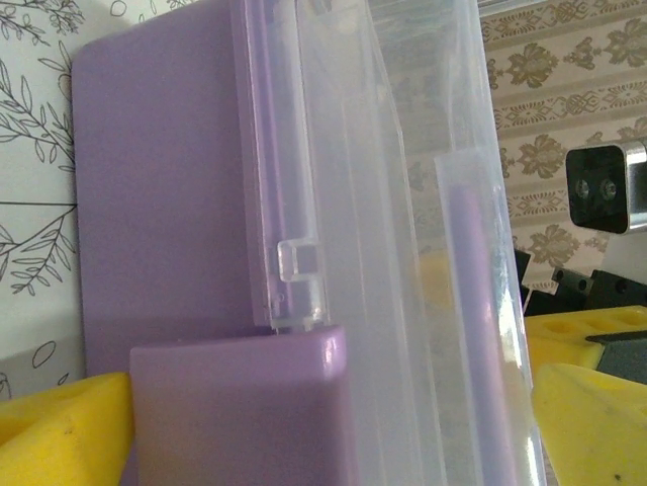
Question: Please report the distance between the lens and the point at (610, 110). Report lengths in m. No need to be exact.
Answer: ~0.58 metres

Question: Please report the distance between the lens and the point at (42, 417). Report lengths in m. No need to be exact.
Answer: ~0.07 metres

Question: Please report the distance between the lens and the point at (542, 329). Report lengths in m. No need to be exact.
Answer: ~0.13 metres

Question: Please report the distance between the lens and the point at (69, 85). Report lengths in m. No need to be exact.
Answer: ~0.13 metres

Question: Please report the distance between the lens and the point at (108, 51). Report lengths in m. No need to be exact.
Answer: ~0.12 metres

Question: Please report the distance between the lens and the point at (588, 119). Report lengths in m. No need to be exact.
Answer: ~0.59 metres

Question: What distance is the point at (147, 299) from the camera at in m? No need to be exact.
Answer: ~0.11 metres

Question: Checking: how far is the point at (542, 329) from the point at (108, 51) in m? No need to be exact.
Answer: ~0.17 metres

